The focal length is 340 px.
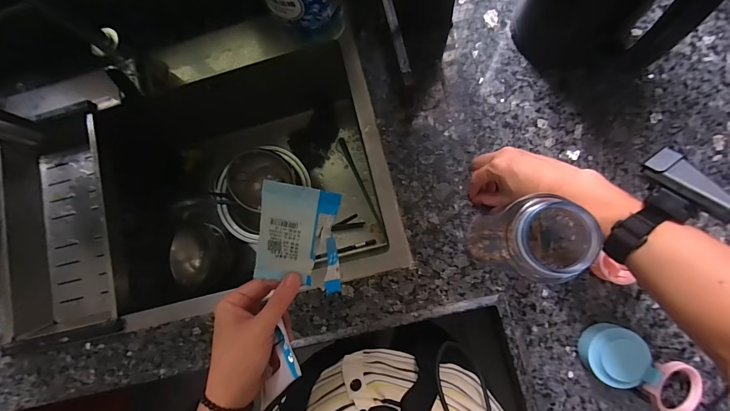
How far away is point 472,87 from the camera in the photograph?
500 mm

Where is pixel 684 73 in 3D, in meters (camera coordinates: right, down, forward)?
(0.442, -0.183, 0.466)

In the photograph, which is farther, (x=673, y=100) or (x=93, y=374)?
(x=93, y=374)

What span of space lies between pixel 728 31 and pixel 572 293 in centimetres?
42.1

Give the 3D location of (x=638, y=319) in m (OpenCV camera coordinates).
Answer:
(0.358, 0.149, 0.442)

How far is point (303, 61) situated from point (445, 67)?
0.963 ft

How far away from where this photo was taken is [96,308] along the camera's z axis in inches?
23.16

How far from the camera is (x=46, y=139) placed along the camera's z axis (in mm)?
633

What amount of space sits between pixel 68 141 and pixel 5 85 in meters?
0.123

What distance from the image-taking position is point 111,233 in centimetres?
54.7

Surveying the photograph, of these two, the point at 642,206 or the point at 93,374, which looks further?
the point at 93,374

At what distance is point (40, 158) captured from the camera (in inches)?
25.05

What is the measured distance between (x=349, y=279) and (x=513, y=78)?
1.248ft

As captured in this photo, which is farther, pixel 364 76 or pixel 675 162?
pixel 364 76

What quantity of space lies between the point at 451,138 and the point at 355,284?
0.256 m

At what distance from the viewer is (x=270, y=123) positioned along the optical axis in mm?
722

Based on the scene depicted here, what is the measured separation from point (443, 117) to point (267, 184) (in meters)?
0.314

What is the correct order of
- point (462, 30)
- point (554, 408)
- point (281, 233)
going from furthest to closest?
point (462, 30), point (554, 408), point (281, 233)

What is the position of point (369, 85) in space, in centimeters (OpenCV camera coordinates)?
(0.7, -18.6, 52.3)

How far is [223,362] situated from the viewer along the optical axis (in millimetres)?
288

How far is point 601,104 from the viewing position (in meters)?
0.475

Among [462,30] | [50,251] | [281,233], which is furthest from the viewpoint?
[50,251]

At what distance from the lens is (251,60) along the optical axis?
1.820 feet
